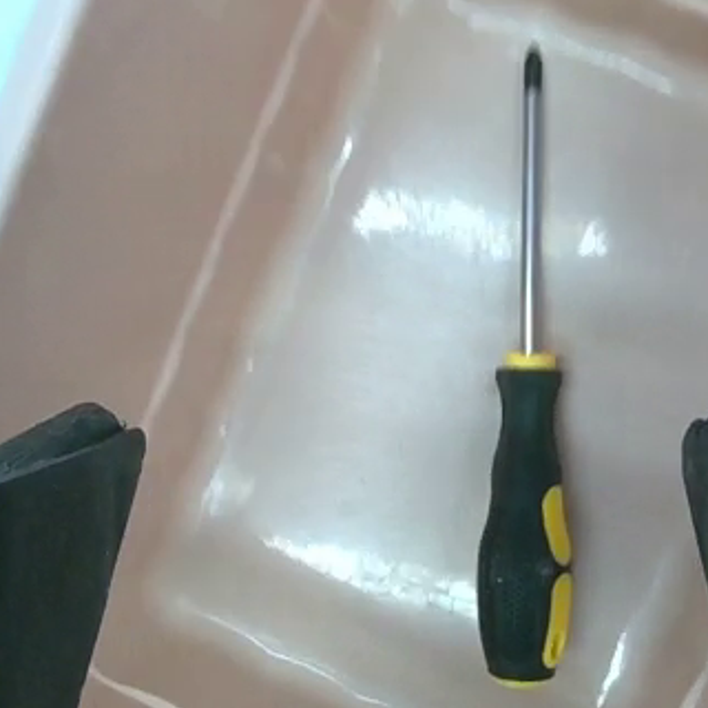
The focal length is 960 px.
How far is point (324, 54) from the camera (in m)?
0.301
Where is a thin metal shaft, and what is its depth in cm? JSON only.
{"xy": [532, 60], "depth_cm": 30.9}
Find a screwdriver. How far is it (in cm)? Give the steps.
Position in the image: (525, 552)
Opposite edges: (525, 58), (525, 684)
Size in the image = 684 - 58 = 626 px
Real size ~ 19.7 cm
Distance from the camera = focal length * real size / size in the image = 960 * 19.7 / 626 = 30.2 cm
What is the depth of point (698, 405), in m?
0.306
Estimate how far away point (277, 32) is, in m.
0.273
